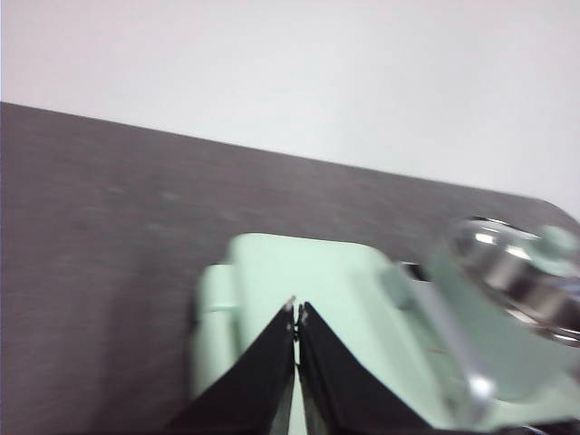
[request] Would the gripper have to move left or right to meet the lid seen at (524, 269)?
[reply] right
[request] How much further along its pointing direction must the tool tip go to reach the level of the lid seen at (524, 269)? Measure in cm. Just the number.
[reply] 21.6
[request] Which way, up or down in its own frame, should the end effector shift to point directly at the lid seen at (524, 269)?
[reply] down
